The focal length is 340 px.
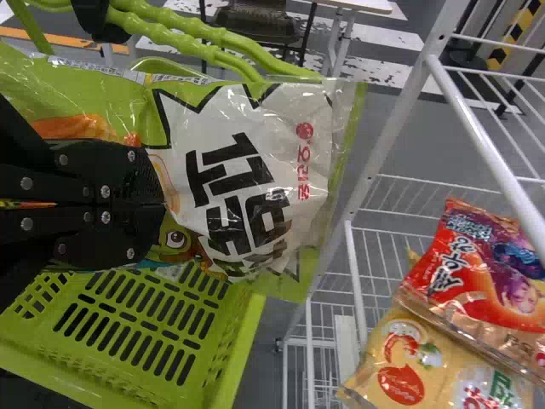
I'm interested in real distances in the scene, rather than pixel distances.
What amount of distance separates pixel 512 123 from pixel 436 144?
2.287 ft

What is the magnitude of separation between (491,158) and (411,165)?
162.8cm

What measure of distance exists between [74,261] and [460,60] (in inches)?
127.32

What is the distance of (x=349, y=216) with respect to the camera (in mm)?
521

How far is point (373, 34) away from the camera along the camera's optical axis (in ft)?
9.491

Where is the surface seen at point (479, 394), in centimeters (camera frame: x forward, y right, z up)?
(32.6, 19.9, -18.9)

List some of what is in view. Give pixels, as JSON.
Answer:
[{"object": "green Gkobukchip bag", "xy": [248, 182]}, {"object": "green basket", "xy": [137, 324]}]

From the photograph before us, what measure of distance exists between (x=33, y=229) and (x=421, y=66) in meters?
0.360

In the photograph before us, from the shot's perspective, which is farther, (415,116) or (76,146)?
(415,116)

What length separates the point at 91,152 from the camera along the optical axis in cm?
12.1

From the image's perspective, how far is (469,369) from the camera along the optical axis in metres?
0.340

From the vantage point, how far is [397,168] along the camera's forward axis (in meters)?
1.719

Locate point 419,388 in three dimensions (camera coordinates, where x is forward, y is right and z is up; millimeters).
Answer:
(328, 141, -185)

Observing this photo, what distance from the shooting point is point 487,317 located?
346 millimetres

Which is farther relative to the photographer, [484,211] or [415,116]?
[415,116]

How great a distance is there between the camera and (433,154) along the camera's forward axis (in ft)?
6.034

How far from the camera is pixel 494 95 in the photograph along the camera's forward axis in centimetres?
238.9

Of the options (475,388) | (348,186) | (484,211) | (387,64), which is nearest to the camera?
(475,388)
